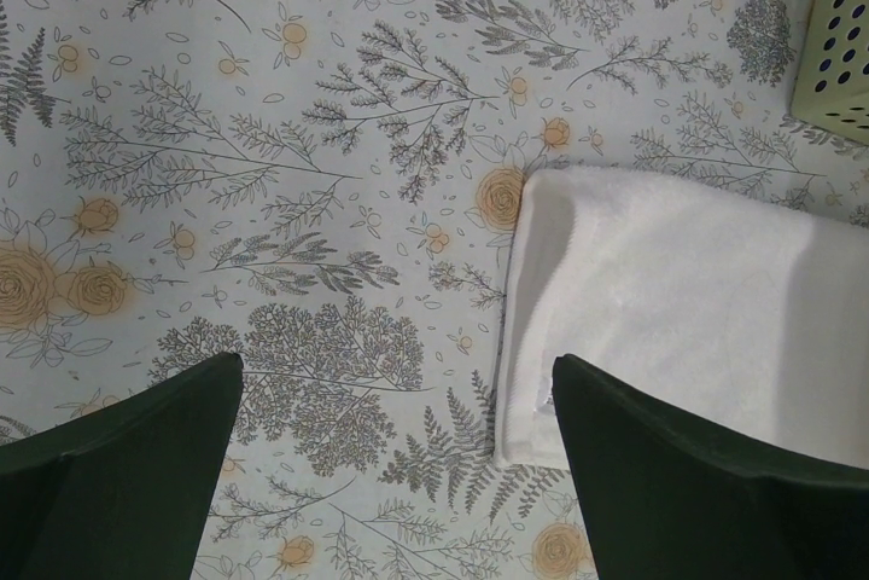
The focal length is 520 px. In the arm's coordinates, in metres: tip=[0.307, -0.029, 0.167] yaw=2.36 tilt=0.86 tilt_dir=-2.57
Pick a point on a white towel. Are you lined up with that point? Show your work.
White towel: at (724, 296)
Where the gripper would land if lowered vertically: (336, 318)
Offset right in the picture: about 0.266 m
Offset up in the picture: about 0.010 m
Picture right, in the arm's axes = (cos(yaw), sin(yaw)) = (cos(2.36), sin(2.36)) = (-0.710, 0.704)
Picture up, in the arm's axes = (-sin(yaw), cos(yaw)) = (-0.704, -0.710)
Move = offset right * picture right + offset up * picture up = 0.266 * (-0.710, 0.704) + 0.010 * (-0.704, -0.710) = (-0.196, 0.180) m
New position = tip + move = (0.307, -0.029) + (-0.196, 0.180) = (0.111, 0.151) m
Distance to move = sqrt((-0.196)^2 + 0.180^2) = 0.266 m
Lined up (within 0.02 m)? 0.266 >= 0.02, so no
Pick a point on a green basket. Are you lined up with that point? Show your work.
Green basket: at (856, 87)
Where the gripper would land if lowered vertically: (336, 318)
Offset right in the picture: about 0.324 m
Offset up in the picture: about 0.144 m
Picture right, in the arm's axes = (cos(yaw), sin(yaw)) = (cos(2.36), sin(2.36)) = (-0.710, 0.704)
Picture up, in the arm's axes = (-sin(yaw), cos(yaw)) = (-0.704, -0.710)
Move = offset right * picture right + offset up * picture up = 0.324 * (-0.710, 0.704) + 0.144 * (-0.704, -0.710) = (-0.331, 0.126) m
New position = tip + move = (0.307, -0.029) + (-0.331, 0.126) = (-0.024, 0.097) m
Distance to move = sqrt((-0.331)^2 + 0.126^2) = 0.354 m
Lined up (within 0.02 m)? 0.354 >= 0.02, so no
